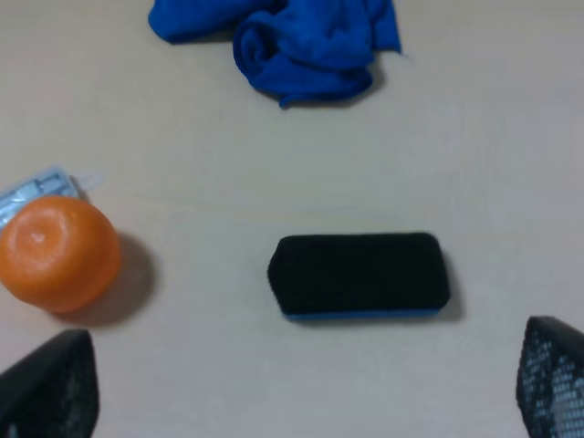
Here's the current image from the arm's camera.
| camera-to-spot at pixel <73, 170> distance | 43.7 centimeters |
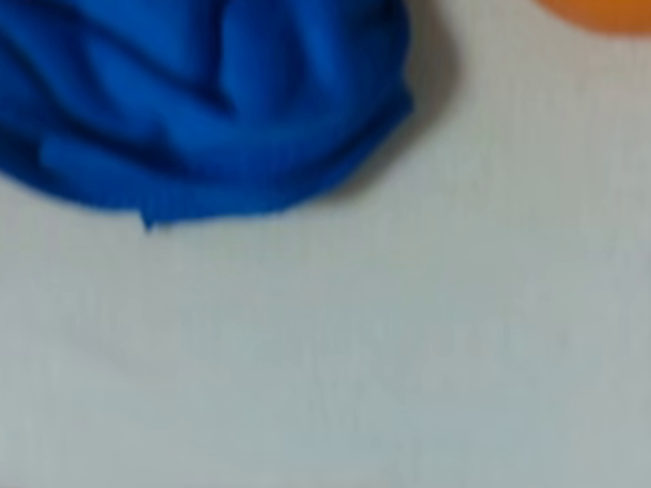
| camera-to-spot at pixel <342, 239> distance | 27.0 centimeters |
